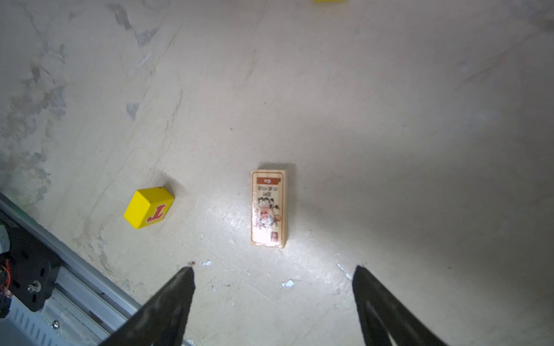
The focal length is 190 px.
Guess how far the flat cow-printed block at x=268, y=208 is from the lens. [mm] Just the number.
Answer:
161
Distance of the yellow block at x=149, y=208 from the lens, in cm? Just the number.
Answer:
17.0
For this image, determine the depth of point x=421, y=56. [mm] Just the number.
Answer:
145
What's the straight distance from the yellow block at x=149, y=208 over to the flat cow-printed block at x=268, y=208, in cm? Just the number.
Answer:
10.5
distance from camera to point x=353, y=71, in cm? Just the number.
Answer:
15.6
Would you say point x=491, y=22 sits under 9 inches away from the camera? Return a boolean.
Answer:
True
